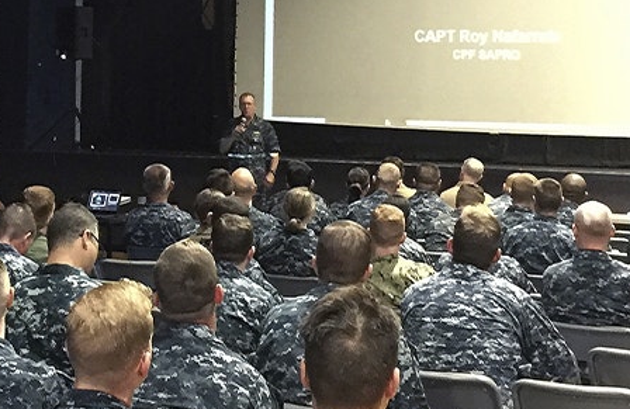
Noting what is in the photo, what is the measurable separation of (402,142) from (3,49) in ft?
16.1

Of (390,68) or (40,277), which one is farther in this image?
(390,68)

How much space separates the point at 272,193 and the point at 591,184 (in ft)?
9.70

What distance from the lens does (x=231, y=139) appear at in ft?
42.8

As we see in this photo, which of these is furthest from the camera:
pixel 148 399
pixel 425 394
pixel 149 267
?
pixel 149 267

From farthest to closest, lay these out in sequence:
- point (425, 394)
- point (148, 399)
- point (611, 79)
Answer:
1. point (611, 79)
2. point (425, 394)
3. point (148, 399)

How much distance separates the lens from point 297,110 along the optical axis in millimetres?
14209

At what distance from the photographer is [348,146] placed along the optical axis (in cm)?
1395

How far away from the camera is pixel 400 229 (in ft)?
19.5

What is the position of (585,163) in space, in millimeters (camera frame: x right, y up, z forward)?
(2453, 373, 12625)

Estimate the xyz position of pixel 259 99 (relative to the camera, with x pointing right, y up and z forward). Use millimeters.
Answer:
(-584, 1108, 14443)

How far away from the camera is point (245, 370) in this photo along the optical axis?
12.6 ft

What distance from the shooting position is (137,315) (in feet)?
9.99

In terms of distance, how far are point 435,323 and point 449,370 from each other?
0.18 meters

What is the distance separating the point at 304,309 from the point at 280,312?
0.12 m

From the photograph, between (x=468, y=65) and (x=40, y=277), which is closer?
(x=40, y=277)

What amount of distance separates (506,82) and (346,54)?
5.84 feet

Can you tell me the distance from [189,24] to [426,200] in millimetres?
6993

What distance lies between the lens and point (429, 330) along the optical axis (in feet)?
16.9

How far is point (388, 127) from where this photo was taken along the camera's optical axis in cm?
1363

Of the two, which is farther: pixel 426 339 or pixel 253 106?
pixel 253 106

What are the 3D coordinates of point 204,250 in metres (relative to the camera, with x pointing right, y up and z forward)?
(-0.32, -0.13, 3.94)

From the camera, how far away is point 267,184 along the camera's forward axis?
12454 mm
